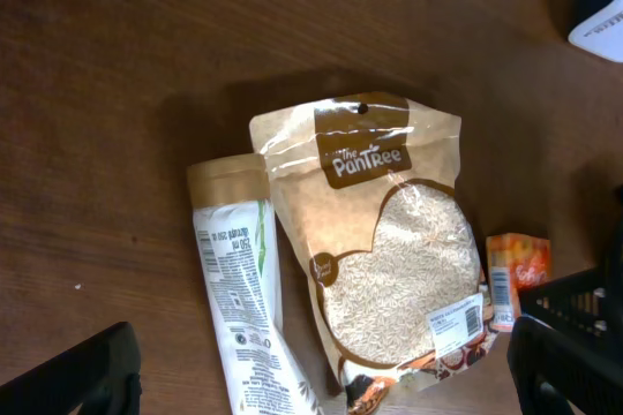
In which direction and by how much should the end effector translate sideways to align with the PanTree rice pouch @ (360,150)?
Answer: right: 2.5 centimetres
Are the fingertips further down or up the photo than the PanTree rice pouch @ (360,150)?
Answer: down
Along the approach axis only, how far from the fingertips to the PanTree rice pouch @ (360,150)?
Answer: roughly 19.3 centimetres
